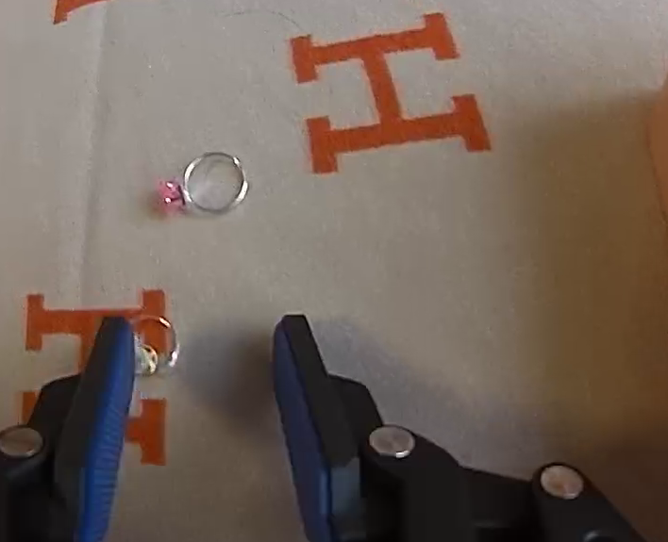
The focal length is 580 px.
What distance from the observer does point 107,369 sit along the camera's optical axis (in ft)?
0.316

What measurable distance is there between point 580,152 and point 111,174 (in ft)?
0.419

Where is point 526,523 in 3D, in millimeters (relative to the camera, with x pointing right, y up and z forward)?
(30, -38, 78)

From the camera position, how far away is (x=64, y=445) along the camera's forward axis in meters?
0.076

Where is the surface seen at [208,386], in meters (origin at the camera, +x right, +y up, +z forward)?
(-0.029, -0.028, 0.134)

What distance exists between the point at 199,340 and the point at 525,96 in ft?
0.334

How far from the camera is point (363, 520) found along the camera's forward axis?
0.253 ft

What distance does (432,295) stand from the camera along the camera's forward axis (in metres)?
0.131

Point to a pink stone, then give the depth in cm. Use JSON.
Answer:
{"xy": [208, 186], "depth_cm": 14.8}

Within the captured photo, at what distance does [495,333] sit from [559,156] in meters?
0.045

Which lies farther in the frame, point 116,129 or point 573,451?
point 116,129

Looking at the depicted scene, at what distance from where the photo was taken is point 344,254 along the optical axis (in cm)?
13.7

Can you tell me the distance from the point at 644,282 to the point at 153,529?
12.8 centimetres

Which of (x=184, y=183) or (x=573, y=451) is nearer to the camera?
(x=573, y=451)

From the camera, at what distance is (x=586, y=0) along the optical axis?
0.463 ft

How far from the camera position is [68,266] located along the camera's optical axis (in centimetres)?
15.0

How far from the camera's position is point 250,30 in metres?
0.160

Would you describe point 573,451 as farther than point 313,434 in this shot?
Yes
